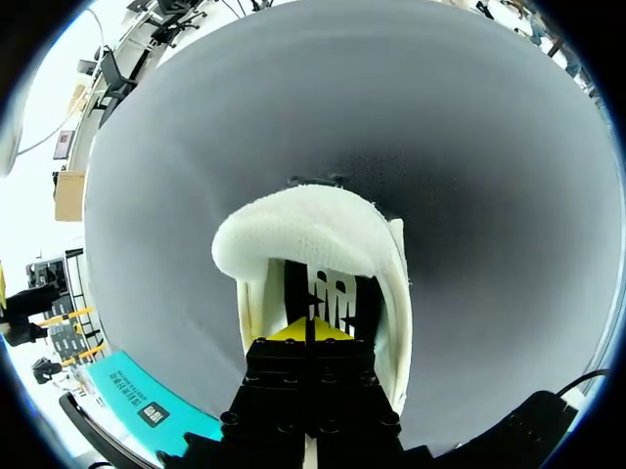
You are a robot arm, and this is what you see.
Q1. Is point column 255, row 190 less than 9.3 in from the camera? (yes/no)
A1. Yes

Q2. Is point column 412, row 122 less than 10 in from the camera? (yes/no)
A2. Yes

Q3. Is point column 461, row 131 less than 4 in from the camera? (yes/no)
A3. No

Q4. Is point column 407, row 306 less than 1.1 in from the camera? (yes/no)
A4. No

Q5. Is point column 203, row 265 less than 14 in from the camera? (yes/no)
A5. Yes

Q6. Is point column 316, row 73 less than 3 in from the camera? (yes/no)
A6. No

